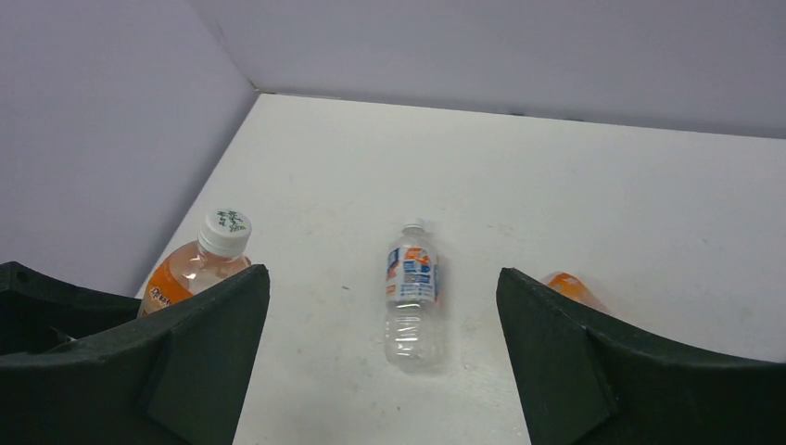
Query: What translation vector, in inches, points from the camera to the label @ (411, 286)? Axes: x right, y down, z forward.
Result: (1.0, 3.2, 19.6)
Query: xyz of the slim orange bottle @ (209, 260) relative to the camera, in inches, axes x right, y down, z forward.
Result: (-4.6, 1.0, 10.1)
